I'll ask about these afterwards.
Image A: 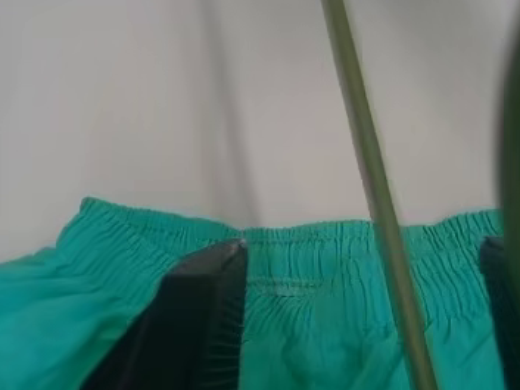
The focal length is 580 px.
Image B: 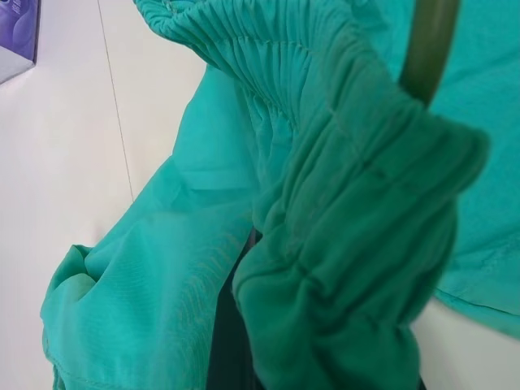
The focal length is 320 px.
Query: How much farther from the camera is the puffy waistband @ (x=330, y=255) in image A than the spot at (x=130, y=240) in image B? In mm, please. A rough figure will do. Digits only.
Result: 83
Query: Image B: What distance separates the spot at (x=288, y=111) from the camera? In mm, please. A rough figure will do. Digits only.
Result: 89
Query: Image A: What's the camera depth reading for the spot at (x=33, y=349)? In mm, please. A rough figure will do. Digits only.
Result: 191
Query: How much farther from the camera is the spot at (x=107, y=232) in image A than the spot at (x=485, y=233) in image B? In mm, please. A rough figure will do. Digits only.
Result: 109
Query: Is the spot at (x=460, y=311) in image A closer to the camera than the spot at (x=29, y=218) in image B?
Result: yes
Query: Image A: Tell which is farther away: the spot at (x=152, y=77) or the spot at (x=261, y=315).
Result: spot at (x=152, y=77)
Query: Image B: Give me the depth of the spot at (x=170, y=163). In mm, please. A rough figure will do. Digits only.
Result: 161
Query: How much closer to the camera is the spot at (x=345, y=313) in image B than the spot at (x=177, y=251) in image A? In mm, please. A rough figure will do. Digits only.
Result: 152
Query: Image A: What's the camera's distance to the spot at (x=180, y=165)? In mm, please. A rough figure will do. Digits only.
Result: 255
